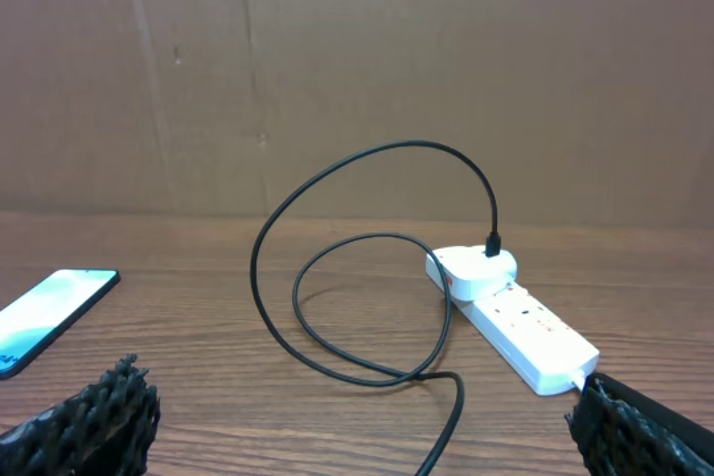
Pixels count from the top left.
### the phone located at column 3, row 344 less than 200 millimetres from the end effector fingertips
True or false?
False.

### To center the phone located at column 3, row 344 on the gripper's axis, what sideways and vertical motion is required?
321 millimetres to the left, 167 millimetres down.

